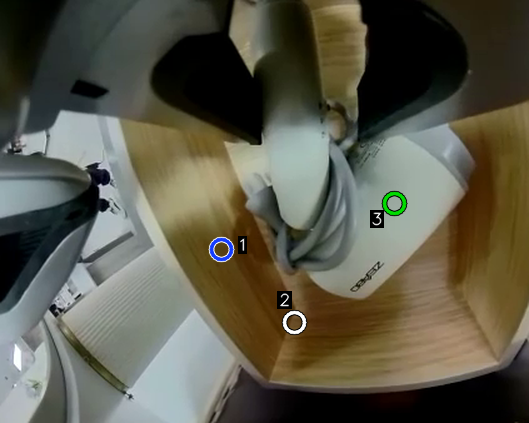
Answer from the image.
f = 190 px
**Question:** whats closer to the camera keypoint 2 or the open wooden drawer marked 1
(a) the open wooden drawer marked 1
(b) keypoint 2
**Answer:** a

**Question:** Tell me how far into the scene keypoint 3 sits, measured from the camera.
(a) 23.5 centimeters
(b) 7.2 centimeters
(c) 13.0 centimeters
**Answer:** b

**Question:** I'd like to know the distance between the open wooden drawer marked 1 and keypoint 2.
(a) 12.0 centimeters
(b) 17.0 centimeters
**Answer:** a

